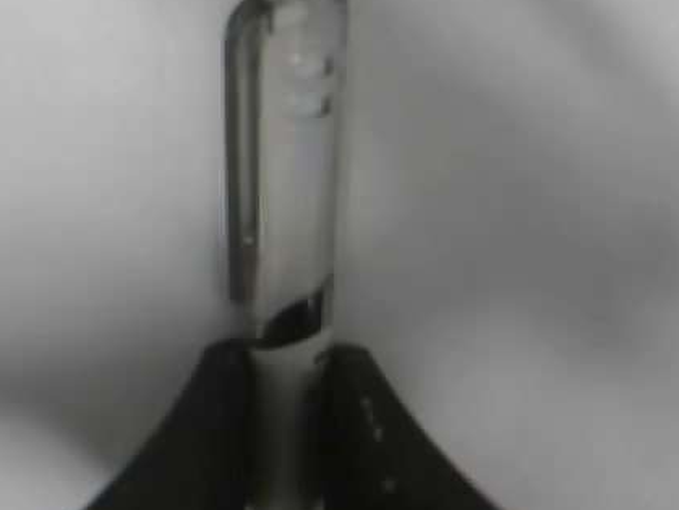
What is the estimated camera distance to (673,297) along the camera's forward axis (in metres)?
0.119

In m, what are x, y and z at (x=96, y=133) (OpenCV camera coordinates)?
(-0.031, -0.015, 0.098)

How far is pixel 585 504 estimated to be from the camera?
133mm

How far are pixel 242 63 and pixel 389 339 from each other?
0.045 metres

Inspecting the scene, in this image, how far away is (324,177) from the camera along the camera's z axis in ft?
0.329

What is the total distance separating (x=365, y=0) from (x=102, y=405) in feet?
0.220

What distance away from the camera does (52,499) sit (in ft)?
0.392

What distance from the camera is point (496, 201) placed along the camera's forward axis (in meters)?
0.110

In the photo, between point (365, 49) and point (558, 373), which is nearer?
point (365, 49)

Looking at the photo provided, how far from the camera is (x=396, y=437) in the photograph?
93mm

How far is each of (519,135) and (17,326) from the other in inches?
2.85

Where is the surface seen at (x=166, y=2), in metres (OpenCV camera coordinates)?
(-0.021, -0.031, 0.093)

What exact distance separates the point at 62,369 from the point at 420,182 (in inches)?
2.21

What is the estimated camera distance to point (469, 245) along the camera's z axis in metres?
0.112

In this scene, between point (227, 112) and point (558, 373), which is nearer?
point (227, 112)

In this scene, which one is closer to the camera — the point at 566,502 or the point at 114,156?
the point at 114,156

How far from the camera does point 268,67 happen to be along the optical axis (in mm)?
92

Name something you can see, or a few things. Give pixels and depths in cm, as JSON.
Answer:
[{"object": "pen", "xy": [294, 157], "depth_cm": 9.7}]
